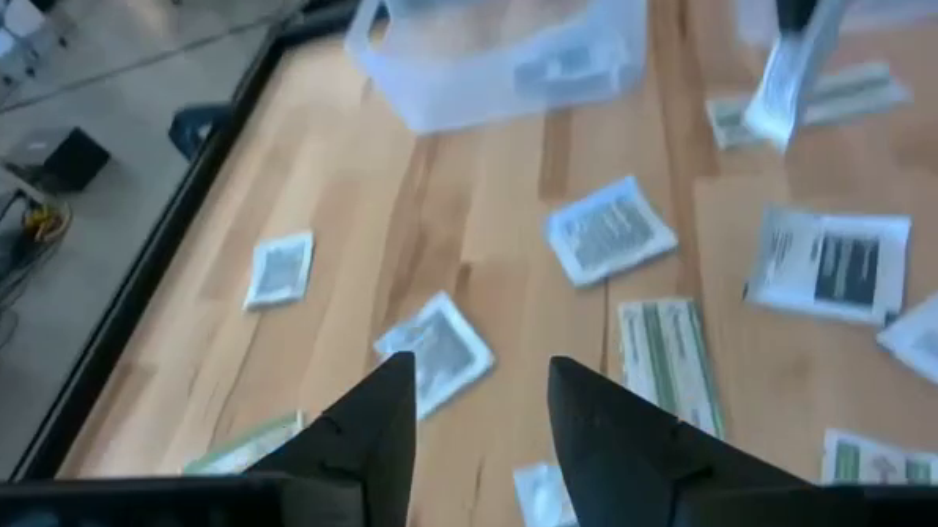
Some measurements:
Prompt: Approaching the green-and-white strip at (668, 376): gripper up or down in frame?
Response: down

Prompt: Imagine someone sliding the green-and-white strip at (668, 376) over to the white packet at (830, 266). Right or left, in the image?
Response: right

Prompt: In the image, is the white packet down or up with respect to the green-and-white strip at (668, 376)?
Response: up

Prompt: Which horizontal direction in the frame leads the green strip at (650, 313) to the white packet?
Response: right

